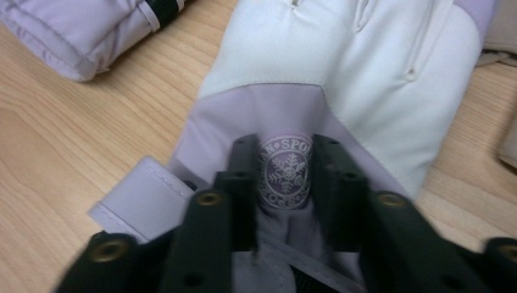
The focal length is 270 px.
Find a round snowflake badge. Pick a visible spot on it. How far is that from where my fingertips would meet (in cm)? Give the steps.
Where the fingertips would meet: at (279, 161), depth ≈ 11.2 cm
Round snowflake badge: at (283, 172), depth ≈ 9.3 cm
Forward = object depth - fingertip depth = 9.3 - 11.2 = -1.9 cm
Right of the fingertips ≈ 0.0 cm
Down from the fingertips ≈ 0.3 cm
Total distance = √(forward² + right² + down²) = √((-1.9)² + 0.0² + 0.3²) = 1.9 cm
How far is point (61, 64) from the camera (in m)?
0.134
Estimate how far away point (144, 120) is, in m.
0.143
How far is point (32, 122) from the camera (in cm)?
14.8
